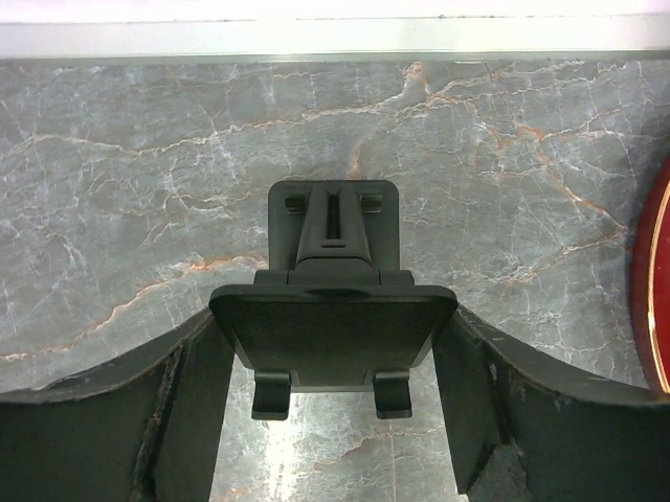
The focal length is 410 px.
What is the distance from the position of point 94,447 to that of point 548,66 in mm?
266

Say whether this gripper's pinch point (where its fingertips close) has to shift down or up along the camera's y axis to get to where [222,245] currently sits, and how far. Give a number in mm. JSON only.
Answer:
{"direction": "up", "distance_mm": 23}

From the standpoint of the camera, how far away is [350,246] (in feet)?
0.461

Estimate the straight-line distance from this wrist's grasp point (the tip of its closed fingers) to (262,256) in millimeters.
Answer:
95

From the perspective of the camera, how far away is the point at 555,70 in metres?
0.230

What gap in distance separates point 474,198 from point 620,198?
82mm

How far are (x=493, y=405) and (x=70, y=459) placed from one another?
0.080 metres

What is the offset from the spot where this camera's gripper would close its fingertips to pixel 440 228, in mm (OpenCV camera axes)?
(57, -32, 81)

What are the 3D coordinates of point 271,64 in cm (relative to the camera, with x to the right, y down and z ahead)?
(-4.0, -10.8, 23.5)

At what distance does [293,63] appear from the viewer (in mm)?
234

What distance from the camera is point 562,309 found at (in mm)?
227

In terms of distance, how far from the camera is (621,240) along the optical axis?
22.7cm

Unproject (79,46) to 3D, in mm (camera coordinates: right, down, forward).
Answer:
(-156, -123, 241)

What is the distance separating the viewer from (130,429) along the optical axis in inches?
2.82

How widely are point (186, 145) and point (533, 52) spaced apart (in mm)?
205

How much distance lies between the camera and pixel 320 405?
0.755 feet

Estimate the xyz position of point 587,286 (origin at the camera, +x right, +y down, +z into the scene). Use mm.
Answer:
(138, 19, 227)

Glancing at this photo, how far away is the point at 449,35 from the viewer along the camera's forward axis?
0.233m

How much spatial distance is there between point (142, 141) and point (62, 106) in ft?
0.175

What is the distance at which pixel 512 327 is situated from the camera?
22.8 centimetres

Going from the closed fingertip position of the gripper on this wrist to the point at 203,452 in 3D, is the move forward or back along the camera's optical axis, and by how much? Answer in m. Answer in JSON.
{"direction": "back", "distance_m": 0.040}

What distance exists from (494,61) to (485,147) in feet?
0.164
